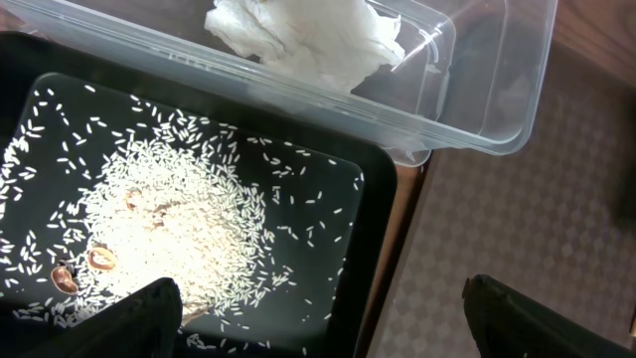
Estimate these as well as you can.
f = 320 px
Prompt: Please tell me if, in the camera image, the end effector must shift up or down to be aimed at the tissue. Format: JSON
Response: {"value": "up"}

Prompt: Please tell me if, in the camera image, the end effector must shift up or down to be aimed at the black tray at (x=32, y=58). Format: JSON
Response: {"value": "up"}

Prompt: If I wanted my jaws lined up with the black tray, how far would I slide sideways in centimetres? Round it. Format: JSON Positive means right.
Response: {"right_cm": -18}

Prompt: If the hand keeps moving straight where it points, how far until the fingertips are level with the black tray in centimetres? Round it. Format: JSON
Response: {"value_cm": 15}

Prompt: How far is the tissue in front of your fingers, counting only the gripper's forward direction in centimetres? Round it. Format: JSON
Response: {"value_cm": 19}

